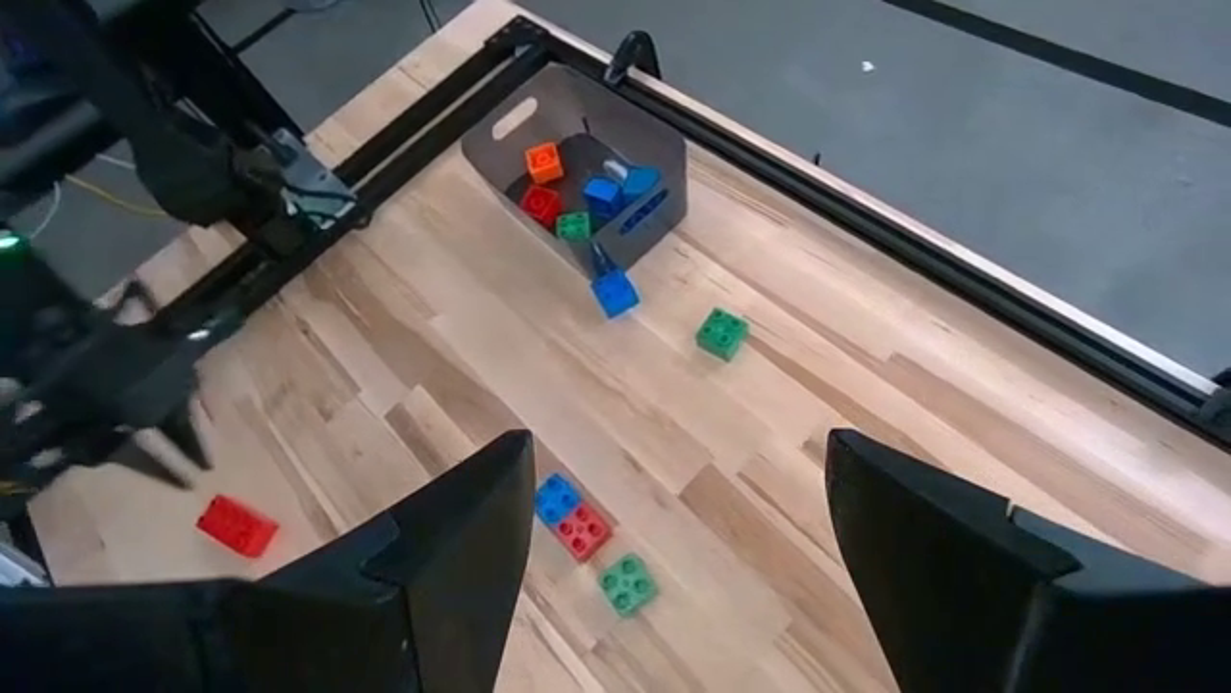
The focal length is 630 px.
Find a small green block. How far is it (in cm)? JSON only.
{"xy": [626, 580], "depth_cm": 44.6}
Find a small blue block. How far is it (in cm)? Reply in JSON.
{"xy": [558, 499], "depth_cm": 48.3}
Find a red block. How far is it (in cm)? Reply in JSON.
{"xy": [233, 522], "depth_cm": 53.8}
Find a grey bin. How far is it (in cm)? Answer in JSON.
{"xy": [608, 137], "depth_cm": 64.9}
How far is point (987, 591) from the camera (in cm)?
6.5
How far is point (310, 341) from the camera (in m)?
0.629
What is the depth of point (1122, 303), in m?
1.321
